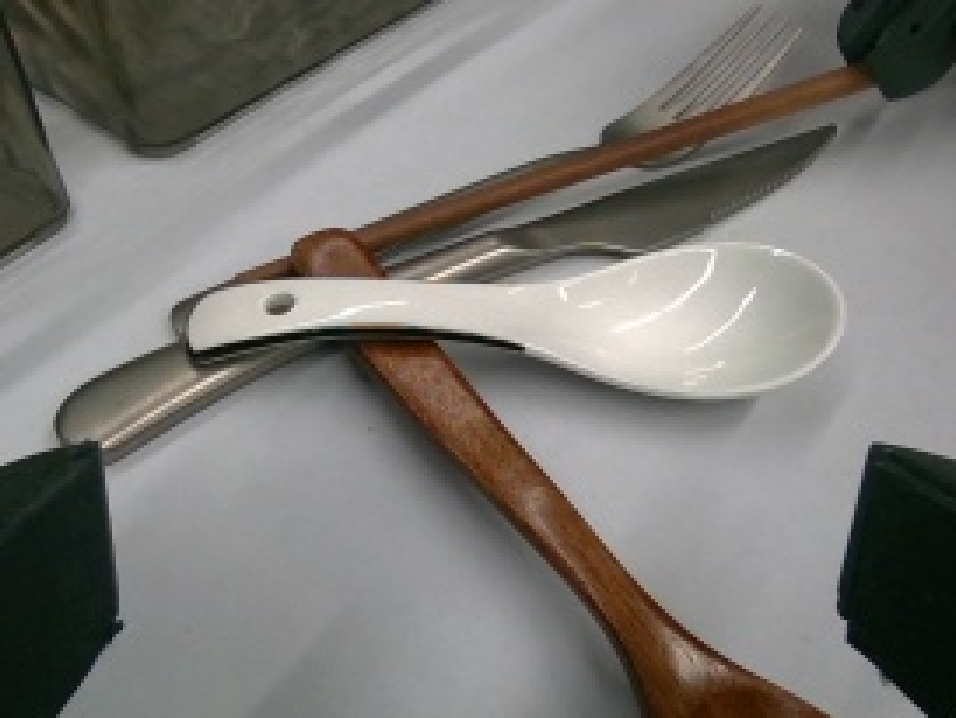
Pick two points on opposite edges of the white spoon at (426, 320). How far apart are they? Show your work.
Actual span ≈ 13.2 cm
Edges: (190, 320), (842, 320)
Apparent span = 842 - 190 = 652 px
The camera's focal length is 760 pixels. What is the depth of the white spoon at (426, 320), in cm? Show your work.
Depth = focal length × actual span / apparent span = 760 × 13.2 / 652 = 15.4 cm
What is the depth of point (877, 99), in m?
0.245
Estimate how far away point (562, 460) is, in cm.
15.4
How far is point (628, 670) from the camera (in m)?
0.118
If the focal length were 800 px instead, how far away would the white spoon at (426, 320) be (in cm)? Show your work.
Depth = focal length × actual span / apparent span = 800 × 13.2 / 652 = 16.2 cm
